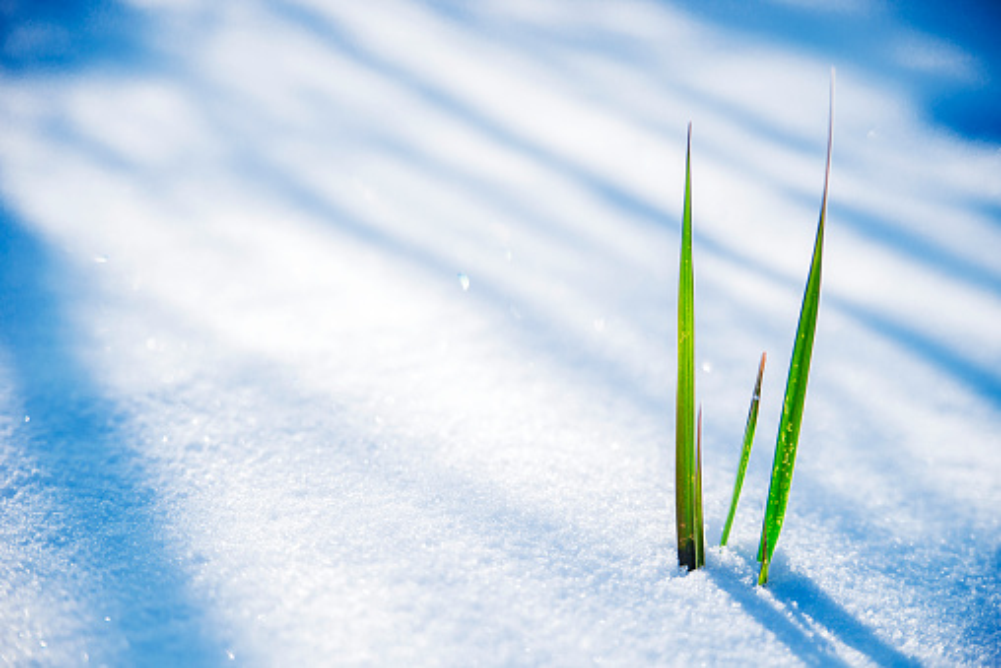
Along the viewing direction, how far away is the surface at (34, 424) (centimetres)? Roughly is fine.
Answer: Maybe 22 centimetres.
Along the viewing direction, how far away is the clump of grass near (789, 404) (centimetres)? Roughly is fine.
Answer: Maybe 16 centimetres.
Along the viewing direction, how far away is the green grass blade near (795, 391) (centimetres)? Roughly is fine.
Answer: Maybe 16 centimetres.
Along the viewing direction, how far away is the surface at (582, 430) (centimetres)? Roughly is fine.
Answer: Maybe 23 centimetres.
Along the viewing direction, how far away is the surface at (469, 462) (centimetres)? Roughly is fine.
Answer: Maybe 22 centimetres.
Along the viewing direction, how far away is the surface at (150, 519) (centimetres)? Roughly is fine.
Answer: Maybe 19 centimetres.
